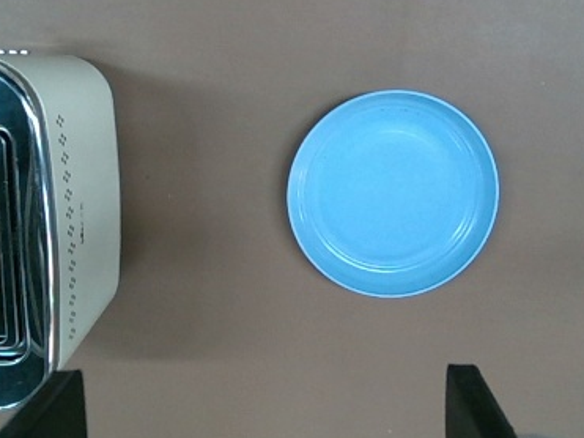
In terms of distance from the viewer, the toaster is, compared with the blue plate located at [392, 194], closer.
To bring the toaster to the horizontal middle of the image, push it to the right.
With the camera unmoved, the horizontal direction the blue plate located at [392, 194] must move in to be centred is left.
